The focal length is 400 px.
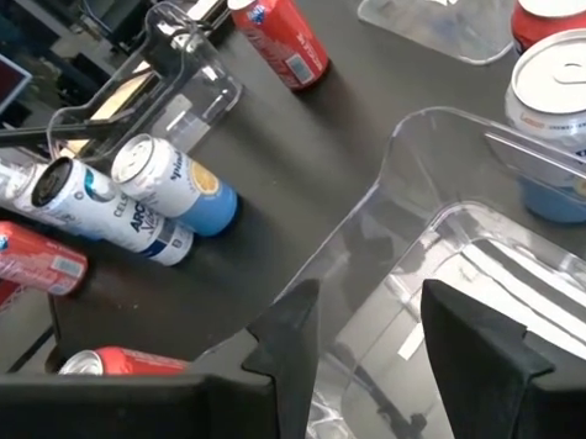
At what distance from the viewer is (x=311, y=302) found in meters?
0.089

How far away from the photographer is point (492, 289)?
0.280m

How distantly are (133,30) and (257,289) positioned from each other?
47.3 cm

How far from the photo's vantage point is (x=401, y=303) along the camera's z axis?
0.315 meters

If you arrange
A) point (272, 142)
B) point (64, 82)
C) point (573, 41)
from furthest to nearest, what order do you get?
point (64, 82)
point (272, 142)
point (573, 41)

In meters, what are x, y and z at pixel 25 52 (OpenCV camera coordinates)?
(-1.511, -0.949, 2.433)

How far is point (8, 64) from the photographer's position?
2334 millimetres

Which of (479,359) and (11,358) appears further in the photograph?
(11,358)

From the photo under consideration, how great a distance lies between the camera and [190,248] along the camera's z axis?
483 mm

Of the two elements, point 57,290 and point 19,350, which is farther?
point 19,350

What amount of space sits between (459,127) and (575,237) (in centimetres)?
11.9

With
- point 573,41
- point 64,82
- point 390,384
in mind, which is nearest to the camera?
point 573,41

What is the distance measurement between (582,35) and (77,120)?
0.707 m

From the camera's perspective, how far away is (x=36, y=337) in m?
2.194

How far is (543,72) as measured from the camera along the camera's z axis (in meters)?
0.199

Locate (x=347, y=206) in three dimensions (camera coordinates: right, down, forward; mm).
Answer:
(54, -12, 388)

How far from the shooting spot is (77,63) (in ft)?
8.767

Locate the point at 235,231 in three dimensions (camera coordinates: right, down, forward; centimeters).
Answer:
(-6.4, 1.3, 46.1)

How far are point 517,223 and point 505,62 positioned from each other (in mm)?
171

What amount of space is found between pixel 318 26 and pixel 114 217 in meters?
0.370

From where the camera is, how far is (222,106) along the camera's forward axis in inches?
23.28

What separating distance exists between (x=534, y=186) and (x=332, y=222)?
0.621 ft

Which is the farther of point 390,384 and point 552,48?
point 390,384
